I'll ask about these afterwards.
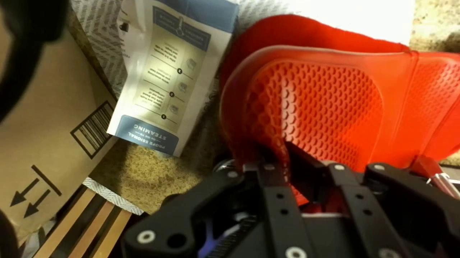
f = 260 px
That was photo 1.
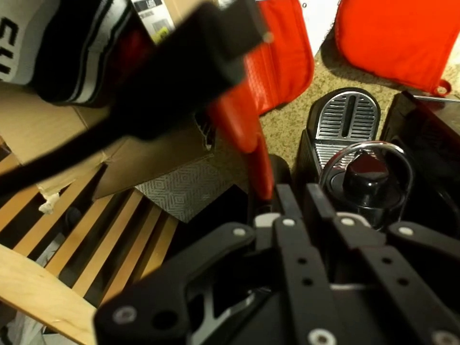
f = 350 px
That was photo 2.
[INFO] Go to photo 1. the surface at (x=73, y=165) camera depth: 271 mm
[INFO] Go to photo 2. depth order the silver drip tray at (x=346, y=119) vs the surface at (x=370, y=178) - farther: The silver drip tray at (x=346, y=119)
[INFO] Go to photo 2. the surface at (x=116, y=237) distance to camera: 798 mm
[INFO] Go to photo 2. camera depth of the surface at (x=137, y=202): 895 mm
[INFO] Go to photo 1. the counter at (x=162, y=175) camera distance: 434 mm
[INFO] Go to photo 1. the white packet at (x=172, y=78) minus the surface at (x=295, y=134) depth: 112 mm
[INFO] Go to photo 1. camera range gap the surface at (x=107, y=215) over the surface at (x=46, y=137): 496 mm
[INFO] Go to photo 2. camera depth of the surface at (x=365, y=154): 438 mm
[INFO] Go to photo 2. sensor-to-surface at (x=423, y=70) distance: 490 mm
